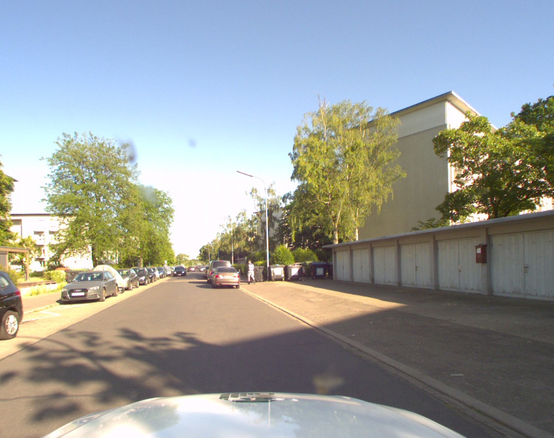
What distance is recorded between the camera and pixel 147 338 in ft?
21.8

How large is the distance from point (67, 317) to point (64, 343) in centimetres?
459

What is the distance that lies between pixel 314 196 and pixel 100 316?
75.7 feet

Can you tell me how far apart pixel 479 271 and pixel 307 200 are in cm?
2110

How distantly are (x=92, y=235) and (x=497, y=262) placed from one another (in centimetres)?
3998

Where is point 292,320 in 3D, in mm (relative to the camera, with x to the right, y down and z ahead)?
(406, 2844, 9352)

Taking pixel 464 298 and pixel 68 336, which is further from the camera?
pixel 464 298

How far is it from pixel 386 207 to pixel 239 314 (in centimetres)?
3030

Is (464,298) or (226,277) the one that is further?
(226,277)

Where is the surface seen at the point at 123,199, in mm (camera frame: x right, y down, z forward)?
(-19931, -2460, 42230)

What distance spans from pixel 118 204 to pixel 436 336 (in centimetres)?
4502

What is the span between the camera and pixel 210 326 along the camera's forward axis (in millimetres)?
8094

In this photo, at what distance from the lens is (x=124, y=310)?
11192 mm

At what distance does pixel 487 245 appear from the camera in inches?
534

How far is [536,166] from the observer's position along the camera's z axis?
1947 centimetres

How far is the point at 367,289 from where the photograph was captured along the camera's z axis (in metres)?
17.9

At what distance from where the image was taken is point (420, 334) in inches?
274

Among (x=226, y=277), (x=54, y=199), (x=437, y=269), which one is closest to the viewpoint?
(x=437, y=269)

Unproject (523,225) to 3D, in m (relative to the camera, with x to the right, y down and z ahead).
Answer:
(8.20, 0.29, 12.35)

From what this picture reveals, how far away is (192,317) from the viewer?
9.57m

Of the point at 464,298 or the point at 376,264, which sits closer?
the point at 464,298

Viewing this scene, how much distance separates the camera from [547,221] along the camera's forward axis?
456 inches

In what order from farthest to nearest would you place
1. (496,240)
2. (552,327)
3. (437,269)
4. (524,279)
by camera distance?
(437,269) > (496,240) > (524,279) > (552,327)
